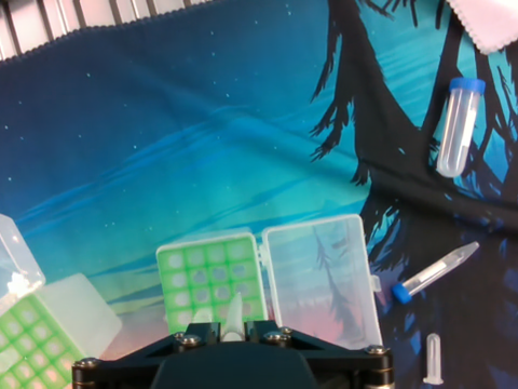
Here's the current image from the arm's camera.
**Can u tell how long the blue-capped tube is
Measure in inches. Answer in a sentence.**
Based on the photo, the length of the blue-capped tube is estimated at 4.2 inches.

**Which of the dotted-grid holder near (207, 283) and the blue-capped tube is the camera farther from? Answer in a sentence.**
Of the dotted-grid holder near (207, 283) and the blue-capped tube, the more distant from the viewpoint is the blue-capped tube.

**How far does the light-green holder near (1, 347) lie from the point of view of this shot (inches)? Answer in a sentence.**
The picture puts the light-green holder near (1, 347) at a depth of 16.8 inches.

